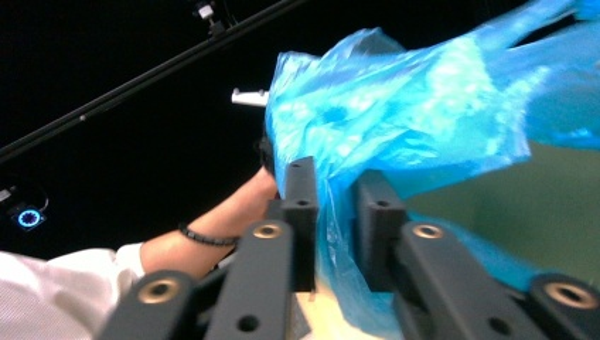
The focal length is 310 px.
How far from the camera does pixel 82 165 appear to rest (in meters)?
1.117

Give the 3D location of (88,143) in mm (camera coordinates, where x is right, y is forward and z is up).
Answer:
(-756, 1095, 93)

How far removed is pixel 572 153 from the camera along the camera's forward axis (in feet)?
1.312

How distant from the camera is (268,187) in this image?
42.2cm

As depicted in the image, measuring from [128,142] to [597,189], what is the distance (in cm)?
124.6

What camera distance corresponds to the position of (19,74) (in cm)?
99.5

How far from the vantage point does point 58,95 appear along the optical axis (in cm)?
103.6

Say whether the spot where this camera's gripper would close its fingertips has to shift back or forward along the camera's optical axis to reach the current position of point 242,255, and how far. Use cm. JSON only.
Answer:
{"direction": "back", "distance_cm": 4.5}

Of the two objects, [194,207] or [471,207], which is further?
[194,207]

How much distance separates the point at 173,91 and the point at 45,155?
0.499 m

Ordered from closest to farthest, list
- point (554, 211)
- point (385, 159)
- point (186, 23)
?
point (385, 159)
point (554, 211)
point (186, 23)

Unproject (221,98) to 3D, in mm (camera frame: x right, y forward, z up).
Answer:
(-290, 1142, 264)

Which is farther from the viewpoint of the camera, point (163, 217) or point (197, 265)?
point (163, 217)

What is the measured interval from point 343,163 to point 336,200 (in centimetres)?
1.5

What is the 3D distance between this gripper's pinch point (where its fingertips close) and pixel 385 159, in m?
0.028

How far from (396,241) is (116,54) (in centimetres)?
122.4

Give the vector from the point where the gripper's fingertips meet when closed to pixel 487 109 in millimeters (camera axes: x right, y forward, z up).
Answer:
(61, 1, 29)

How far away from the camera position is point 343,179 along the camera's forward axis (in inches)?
4.57

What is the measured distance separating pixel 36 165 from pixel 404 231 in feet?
4.557

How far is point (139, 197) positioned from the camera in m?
1.211

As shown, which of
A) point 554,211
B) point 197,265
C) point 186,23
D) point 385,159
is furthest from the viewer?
point 186,23

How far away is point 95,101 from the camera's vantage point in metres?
1.049

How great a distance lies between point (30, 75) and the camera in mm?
1003

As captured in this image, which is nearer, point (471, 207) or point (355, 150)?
point (355, 150)

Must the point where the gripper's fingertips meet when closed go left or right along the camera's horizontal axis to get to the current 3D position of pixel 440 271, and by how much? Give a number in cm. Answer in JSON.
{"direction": "right", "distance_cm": 1.9}

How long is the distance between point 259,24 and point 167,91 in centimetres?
40.4

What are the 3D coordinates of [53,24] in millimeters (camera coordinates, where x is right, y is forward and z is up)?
(-785, 974, 462)
